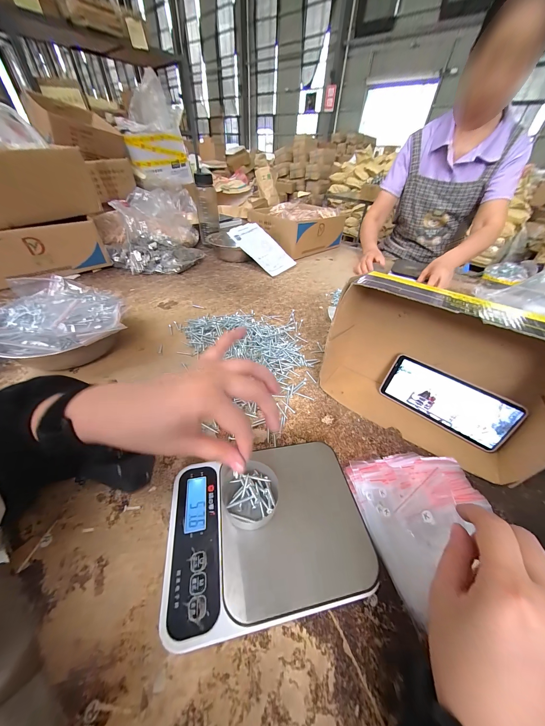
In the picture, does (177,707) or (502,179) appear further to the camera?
(502,179)

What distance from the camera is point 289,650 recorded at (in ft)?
0.627

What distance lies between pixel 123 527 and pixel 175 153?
5.601 feet

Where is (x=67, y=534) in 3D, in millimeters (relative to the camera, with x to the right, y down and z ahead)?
(-212, 177, 240)

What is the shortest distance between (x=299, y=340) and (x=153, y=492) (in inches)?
14.57

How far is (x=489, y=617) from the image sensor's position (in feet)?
0.417

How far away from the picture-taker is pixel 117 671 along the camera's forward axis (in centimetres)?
17.9

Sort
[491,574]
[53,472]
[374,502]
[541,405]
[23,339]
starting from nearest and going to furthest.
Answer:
1. [491,574]
2. [53,472]
3. [374,502]
4. [541,405]
5. [23,339]

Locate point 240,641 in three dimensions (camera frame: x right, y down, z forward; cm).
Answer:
(-2.7, 23.2, 19.3)

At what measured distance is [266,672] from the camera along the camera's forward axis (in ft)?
0.599

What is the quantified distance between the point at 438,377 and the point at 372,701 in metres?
0.340

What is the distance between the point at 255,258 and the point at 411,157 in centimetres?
68.5

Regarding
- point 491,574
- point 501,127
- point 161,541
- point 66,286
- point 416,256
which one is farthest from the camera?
point 416,256

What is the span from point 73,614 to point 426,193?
4.266 ft

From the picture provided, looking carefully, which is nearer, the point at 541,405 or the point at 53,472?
the point at 53,472

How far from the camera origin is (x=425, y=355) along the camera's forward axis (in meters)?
0.364

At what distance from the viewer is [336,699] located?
175 mm

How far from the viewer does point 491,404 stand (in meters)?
0.316

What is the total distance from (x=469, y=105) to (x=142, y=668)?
1308 millimetres

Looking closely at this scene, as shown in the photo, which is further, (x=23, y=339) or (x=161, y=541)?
(x=23, y=339)

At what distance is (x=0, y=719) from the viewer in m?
0.171

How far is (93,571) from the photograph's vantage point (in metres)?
0.220

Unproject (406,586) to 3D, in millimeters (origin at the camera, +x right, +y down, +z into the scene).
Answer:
(125, 210, 218)
